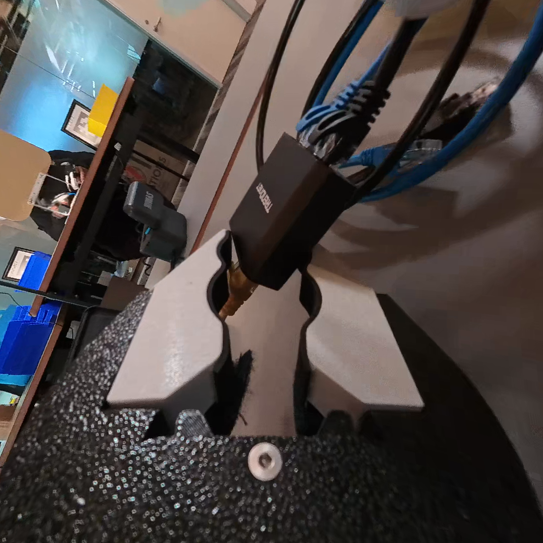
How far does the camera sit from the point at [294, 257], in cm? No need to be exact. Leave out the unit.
11
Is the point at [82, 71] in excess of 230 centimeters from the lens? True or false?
true
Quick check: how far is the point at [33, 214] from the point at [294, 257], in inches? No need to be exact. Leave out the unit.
71
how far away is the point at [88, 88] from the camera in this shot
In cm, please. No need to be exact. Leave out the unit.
295
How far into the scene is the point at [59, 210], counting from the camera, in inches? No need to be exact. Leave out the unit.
52
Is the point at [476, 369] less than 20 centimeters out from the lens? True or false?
true
